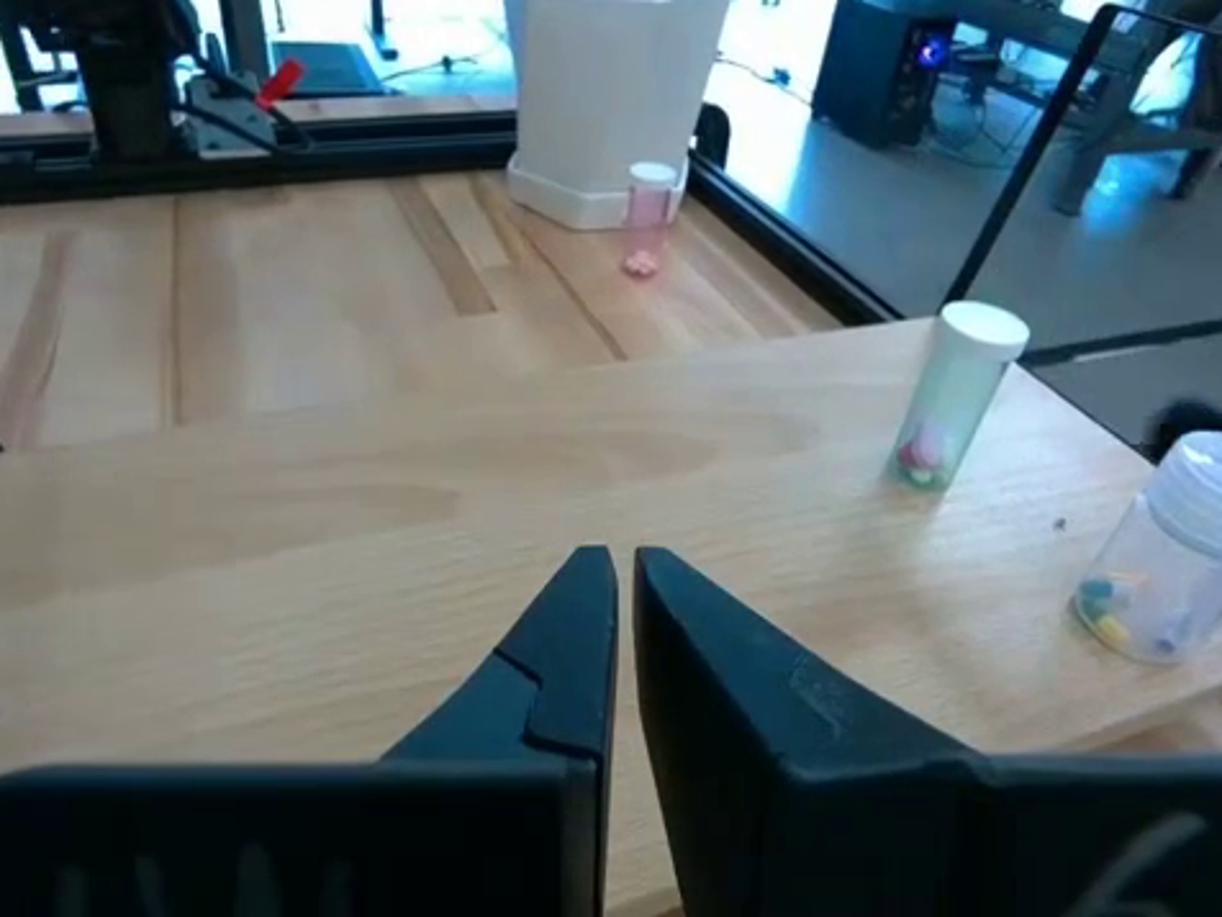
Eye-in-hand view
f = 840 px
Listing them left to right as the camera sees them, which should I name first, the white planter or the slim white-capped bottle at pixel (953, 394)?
The white planter
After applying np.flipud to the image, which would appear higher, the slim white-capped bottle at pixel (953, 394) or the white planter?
The slim white-capped bottle
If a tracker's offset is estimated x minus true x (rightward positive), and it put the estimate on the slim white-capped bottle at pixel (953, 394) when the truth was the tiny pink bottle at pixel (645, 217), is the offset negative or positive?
Positive
